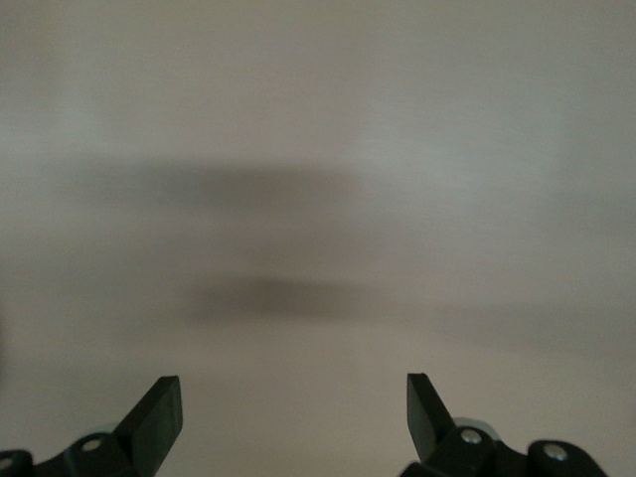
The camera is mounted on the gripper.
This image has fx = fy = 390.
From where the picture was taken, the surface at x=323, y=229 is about 280 millimeters away.
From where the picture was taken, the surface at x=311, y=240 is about 282 millimeters away.
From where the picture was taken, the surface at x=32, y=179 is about 289 millimeters away.
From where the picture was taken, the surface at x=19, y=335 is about 312 millimeters away.
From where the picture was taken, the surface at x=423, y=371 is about 292 millimeters away.
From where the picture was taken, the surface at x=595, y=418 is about 290 millimeters away.
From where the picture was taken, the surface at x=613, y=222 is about 265 millimeters away.
